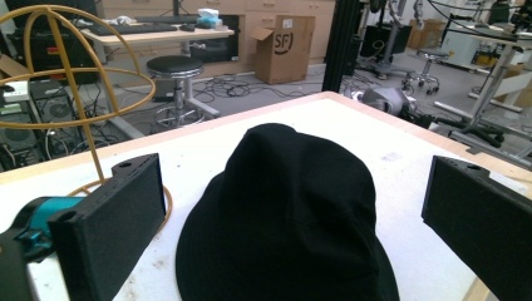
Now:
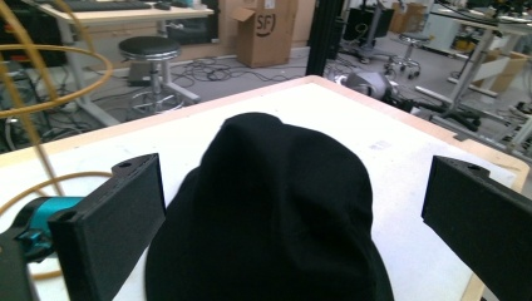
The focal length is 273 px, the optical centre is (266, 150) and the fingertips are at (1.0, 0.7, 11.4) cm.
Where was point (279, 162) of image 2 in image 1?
[293, 164]
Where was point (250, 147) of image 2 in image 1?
[268, 153]
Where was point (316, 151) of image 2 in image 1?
[326, 155]
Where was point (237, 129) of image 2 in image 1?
[258, 137]
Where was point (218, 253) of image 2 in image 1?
[241, 242]
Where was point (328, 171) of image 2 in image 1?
[335, 173]
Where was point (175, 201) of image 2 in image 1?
[200, 202]
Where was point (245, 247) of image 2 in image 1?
[263, 236]
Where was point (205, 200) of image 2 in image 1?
[229, 198]
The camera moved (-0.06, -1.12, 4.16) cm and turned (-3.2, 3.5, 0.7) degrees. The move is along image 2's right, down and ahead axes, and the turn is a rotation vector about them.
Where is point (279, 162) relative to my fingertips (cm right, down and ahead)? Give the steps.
In image 1: (293, 164)
Lens distortion: small
Without the rotation = (293, 164) rotated by (3.2, -3.5, -0.7) degrees = (276, 148)
Shift in y = 148 - 162 = -14 px
Pixels from centre = 148 - 150 = -2 px
Depth = (focal length * move down - pixels from centre * move ahead) / shift = (273 * (-1.12) - (-2) * 4.16) / (-14) = (-305.76 - (-8.32)) / (-14) = -297.44 / (-14) = 21.2 cm
Right of the camera = (x - centre x) * depth / focal length = (279 - 266) * 21.2 / 273 = 1.0 cm
Down from the camera = (y - centre y) * depth / focal length = (162 - 150) * 21.2 / 273 = 0.9 cm
From the fingertips = (right, down, depth) - fingertips = (1.0, 0.9, 21.2) - (1.0, 0.7, 11.4) = (0.0, 0.2, 9.8) cm
If I closed now, would that point be between the fingertips? no
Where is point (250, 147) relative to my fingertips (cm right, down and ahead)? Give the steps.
In image 1: (268, 153)
Lens distortion: small
Without the rotation = (268, 153) rotated by (3.2, -3.5, -0.7) degrees = (251, 138)
Shift in y = 138 - 147 = -9 px, too small to triangulate
Estimated depth ≈ 22.4 cm
Right of the camera = (x - centre x) * depth / focal length = (250 - 266) * 22.4 / 273 = -1.3 cm
Down from the camera = (y - centre y) * depth / focal length = (147 - 150) * 22.4 / 273 = -0.2 cm
From the fingertips = (right, down, depth) - fingertips = (-1.3, -0.2, 22.4) - (1.0, 0.7, 11.4) = (-2.3, -0.9, 11.0) cm
If I closed now, would that point be between the fingertips? no
